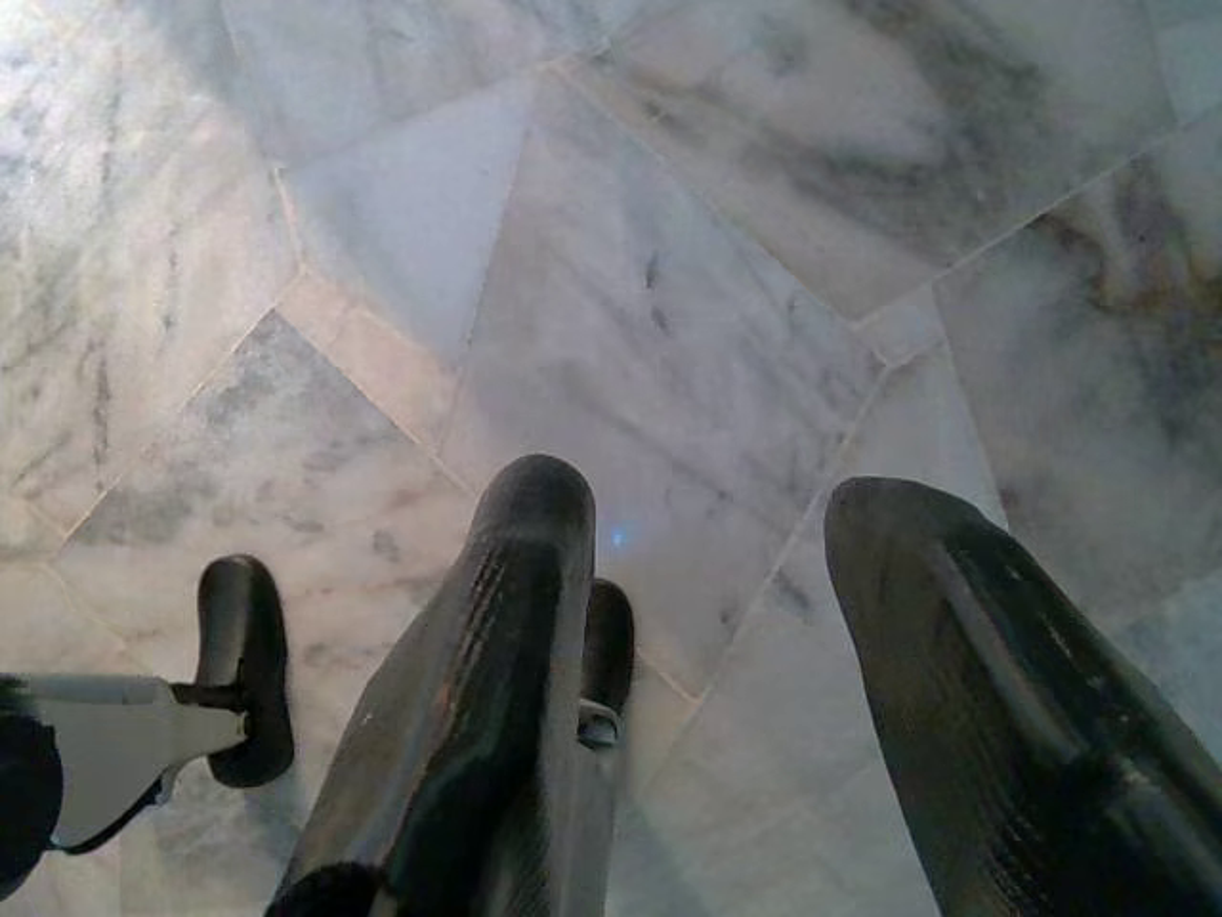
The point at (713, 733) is 0.0 cm above the floor.
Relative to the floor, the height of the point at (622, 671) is 1.9 cm.
